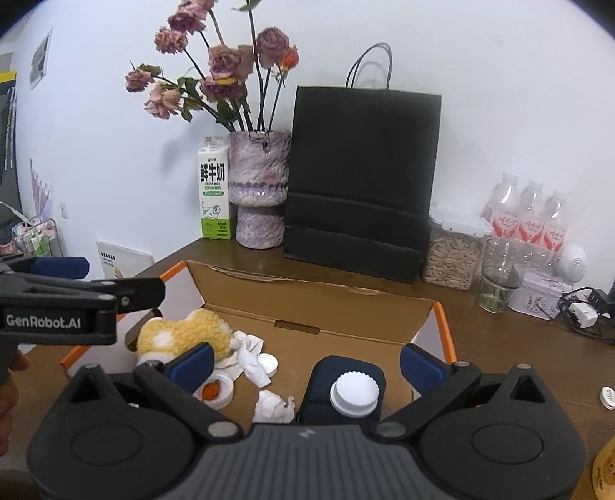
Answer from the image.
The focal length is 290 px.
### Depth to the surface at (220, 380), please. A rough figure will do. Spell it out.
Two hundred sixty millimetres.

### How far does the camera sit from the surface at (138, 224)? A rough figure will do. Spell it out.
Eight hundred sixty-eight millimetres.

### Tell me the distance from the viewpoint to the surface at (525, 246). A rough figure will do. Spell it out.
Four hundred twenty-two millimetres.

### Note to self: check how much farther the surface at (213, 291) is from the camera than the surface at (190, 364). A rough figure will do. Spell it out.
Two hundred sixty-nine millimetres.

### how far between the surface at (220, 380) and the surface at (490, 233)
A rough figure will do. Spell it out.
Four hundred fifty-eight millimetres.

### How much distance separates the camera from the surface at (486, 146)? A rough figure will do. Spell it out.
Four hundred twenty-eight millimetres.

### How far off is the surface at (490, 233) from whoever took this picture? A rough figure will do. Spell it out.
Four hundred ten millimetres.

